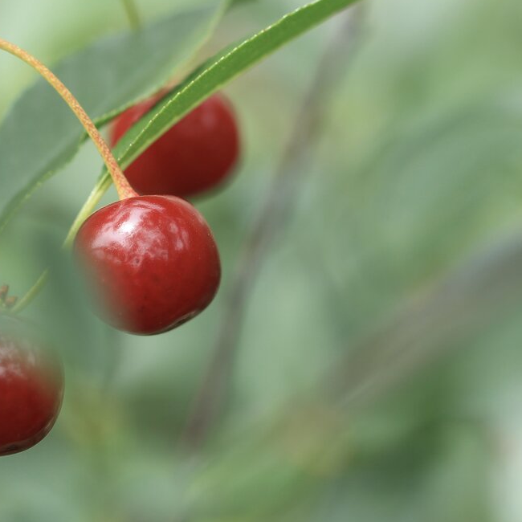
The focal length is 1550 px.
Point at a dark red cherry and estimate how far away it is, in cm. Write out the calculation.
Location: (148, 263)
Endpoints: (90, 216), (204, 307)
Apparent span = √((204 - 90)² + (307 - 216)²) = 146 px
Actual span ≈ 1.5 cm
Distance from the camera = focal length × actual span / apparent span = 1550 × 1.5 / 146 = 15.9 cm
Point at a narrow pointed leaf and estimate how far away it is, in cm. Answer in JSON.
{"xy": [248, 57], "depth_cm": 17.0}
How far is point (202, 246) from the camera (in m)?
0.159
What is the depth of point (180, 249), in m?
0.157
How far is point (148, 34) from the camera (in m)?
0.207
